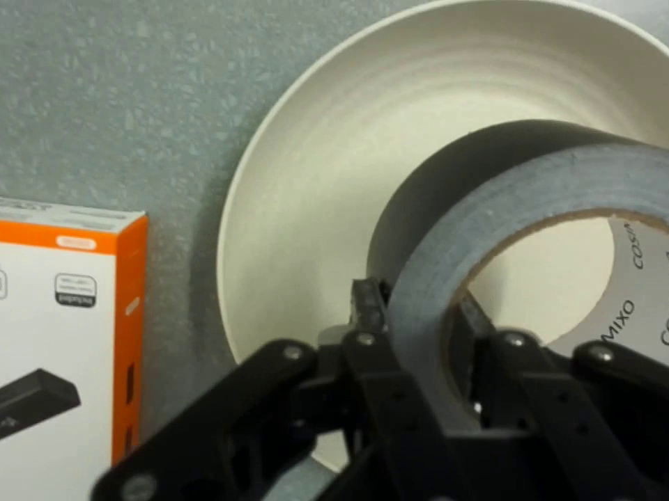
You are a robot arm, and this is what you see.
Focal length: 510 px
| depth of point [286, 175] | 253 mm. |
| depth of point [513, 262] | 279 mm. |
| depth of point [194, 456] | 88 mm. |
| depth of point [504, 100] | 257 mm. |
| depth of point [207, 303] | 283 mm. |
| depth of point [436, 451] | 83 mm. |
